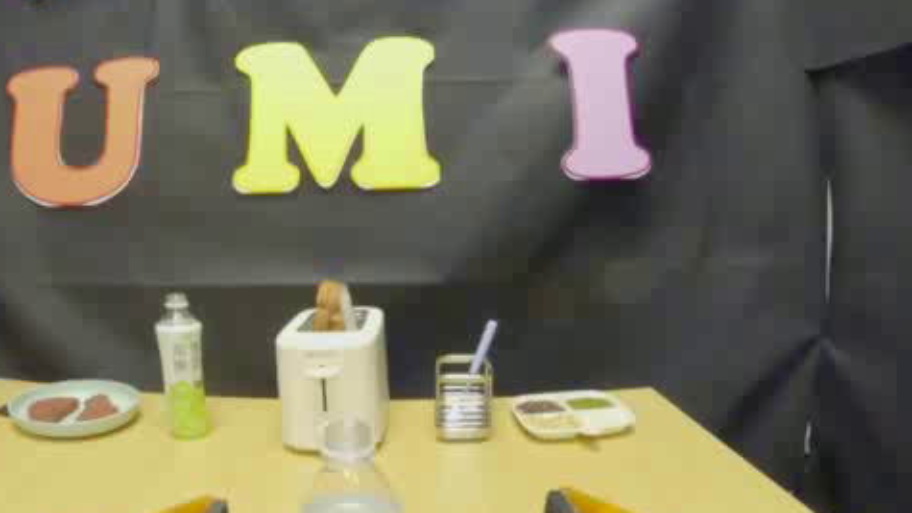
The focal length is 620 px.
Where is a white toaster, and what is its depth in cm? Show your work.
Pixel: (327, 364)
Edges: (277, 381), (386, 377)
Size in the image = √((386 - 277)² + (381 - 377)²) = 109 px
True size ≈ 13.2 cm
Distance = focal length × true size / size in the image = 620 × 13.2 / 109 = 75.1 cm
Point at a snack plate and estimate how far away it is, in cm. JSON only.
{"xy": [79, 389], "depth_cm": 87.6}
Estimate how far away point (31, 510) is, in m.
0.503
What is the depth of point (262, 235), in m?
1.006
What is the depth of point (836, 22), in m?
0.841
